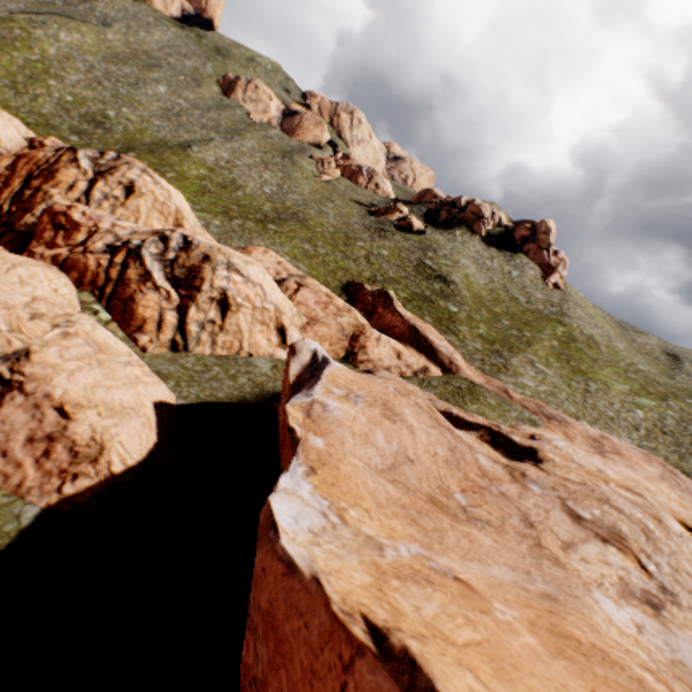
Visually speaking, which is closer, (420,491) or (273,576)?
(273,576)

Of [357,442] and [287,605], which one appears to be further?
[357,442]

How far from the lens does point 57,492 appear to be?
20.6 metres

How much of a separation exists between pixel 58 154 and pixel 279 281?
71.4 ft

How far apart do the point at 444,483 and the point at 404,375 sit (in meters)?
19.6

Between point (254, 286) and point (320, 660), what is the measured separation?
29263 millimetres

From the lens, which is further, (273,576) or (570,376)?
(570,376)

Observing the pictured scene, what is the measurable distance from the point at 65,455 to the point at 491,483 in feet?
55.7

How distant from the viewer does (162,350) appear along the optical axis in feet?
107

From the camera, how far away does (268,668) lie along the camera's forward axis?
10936mm

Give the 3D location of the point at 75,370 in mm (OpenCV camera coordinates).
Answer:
(-12167, 1017, 24092)

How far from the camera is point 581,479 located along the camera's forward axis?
73.5 feet

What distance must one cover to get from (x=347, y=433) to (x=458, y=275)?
48.1 metres

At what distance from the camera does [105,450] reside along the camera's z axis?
2152cm

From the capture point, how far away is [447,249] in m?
71.8

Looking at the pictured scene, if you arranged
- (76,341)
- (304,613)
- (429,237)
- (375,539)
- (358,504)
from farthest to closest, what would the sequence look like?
1. (429,237)
2. (76,341)
3. (358,504)
4. (375,539)
5. (304,613)

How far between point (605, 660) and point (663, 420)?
4251 centimetres

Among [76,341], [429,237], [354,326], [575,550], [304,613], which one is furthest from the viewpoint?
[429,237]

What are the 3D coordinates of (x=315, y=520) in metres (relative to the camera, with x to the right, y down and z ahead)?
(-0.74, 4.39, 13.48)

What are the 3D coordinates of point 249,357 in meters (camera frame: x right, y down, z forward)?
(-6.49, 0.68, 35.65)

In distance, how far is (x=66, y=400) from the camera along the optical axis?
74.2ft

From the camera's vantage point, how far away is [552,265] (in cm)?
7758

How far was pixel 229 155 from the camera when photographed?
77.5 metres
